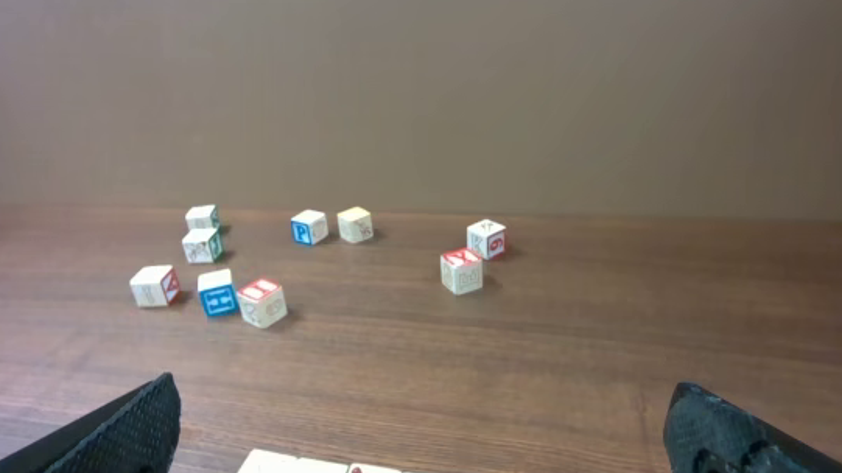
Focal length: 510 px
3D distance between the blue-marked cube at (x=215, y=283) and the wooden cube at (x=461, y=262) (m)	0.227
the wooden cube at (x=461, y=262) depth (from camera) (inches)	18.5
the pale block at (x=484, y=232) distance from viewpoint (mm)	527
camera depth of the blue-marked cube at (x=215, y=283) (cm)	46.3
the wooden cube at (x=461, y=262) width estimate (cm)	3.9
